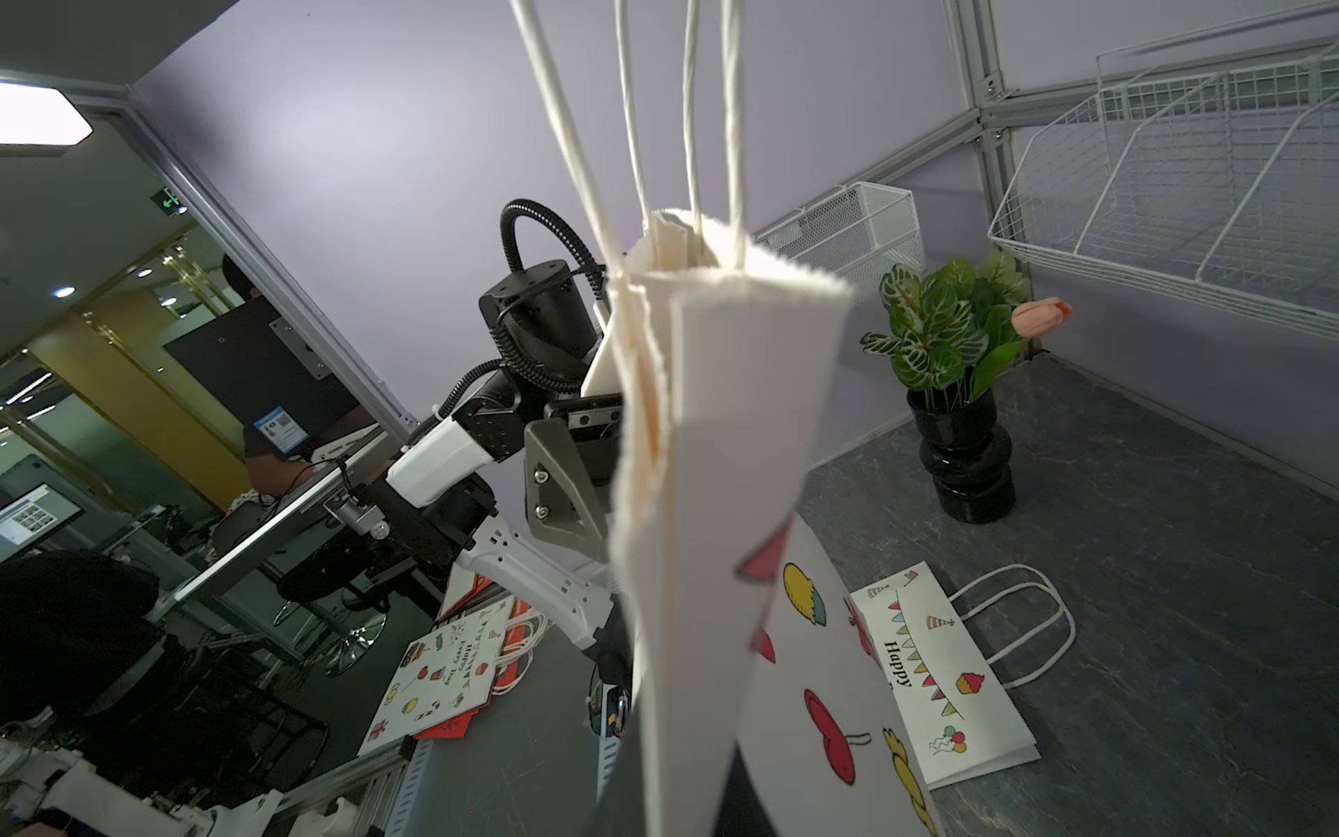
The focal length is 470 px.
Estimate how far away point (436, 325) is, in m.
0.753
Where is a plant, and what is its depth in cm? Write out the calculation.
Pixel: (950, 347)
Edge pixels: (937, 271), (957, 407)
Apparent size = √((957 - 937)² + (407 - 271)²) = 137 px
True size ≈ 14.9 cm
Distance from the camera = focal length · true size / apparent size = 470 · 14.9 / 137 = 51.1 cm
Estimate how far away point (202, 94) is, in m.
0.601
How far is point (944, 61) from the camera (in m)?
0.653
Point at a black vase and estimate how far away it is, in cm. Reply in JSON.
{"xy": [964, 440], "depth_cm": 56.3}
